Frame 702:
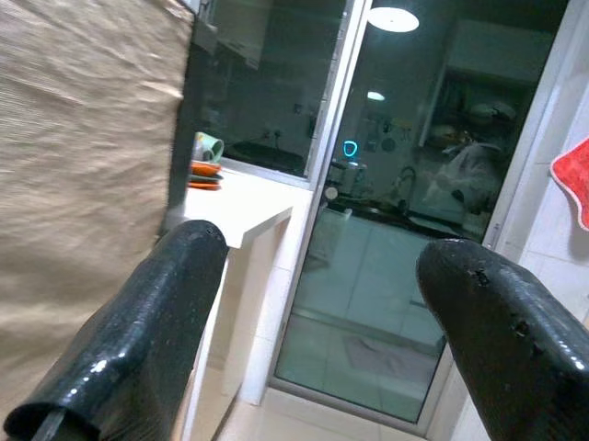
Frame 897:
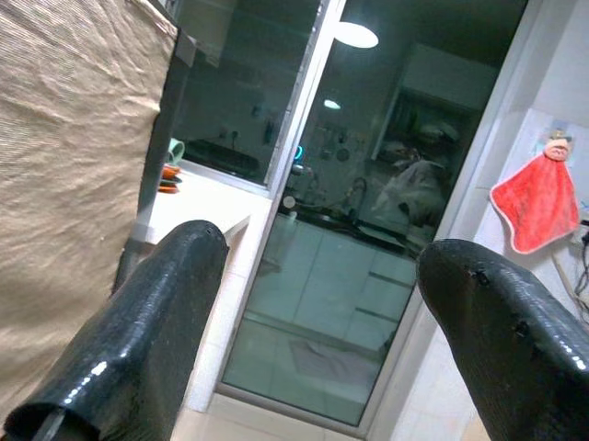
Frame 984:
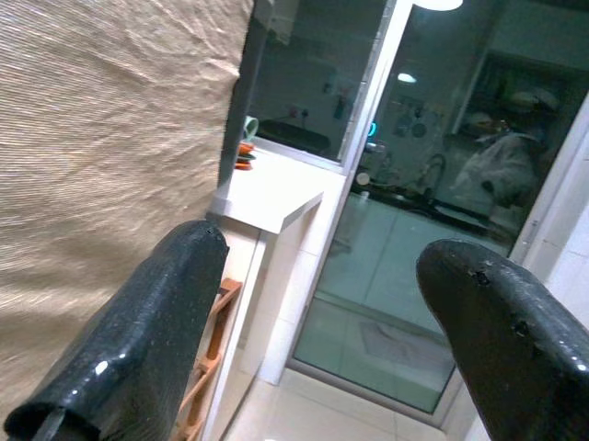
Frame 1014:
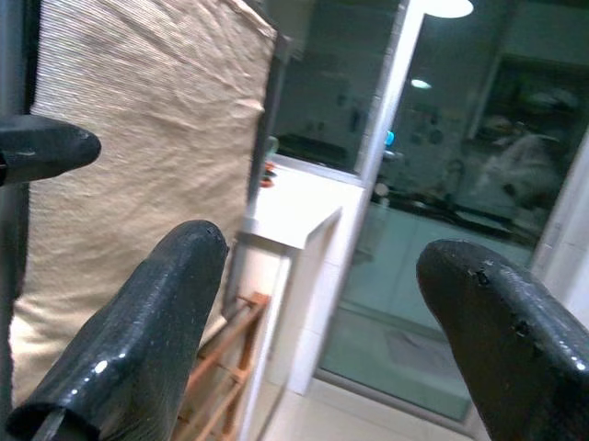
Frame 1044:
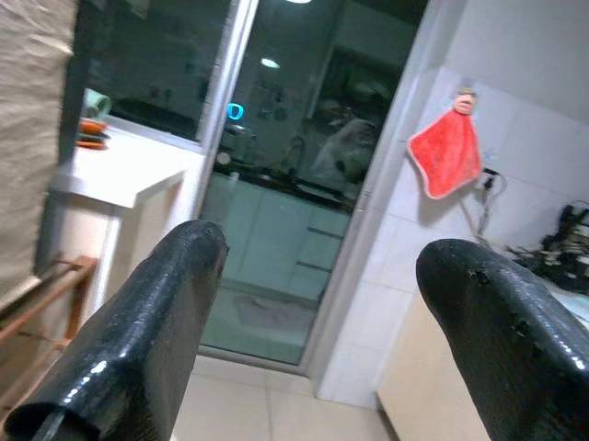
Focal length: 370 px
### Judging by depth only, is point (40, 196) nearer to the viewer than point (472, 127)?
yes

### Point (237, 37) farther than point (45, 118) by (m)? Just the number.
0.626

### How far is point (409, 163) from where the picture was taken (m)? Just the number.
1.177

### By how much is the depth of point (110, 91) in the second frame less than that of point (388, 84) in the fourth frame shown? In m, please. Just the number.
0.701

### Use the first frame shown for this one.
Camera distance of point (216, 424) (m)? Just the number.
0.977

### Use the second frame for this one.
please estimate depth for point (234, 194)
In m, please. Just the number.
1.084

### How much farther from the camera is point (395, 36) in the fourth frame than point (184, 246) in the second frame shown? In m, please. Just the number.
0.947

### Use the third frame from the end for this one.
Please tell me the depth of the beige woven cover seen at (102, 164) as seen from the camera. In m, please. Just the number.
0.280

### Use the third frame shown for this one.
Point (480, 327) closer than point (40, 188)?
yes

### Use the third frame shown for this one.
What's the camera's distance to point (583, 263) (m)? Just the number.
0.968

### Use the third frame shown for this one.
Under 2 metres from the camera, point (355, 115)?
yes

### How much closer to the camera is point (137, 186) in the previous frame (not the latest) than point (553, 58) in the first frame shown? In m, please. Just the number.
0.732

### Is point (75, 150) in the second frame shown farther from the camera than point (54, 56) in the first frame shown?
yes

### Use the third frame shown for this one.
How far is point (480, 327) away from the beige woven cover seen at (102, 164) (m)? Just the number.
0.277

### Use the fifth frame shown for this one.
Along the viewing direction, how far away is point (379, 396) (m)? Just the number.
1.309

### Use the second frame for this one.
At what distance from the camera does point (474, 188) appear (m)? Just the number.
1.147

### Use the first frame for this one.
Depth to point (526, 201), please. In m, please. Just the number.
1.048

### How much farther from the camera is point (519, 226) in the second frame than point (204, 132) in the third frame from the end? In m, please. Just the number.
0.609

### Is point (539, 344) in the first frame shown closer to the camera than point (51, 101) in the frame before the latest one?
yes

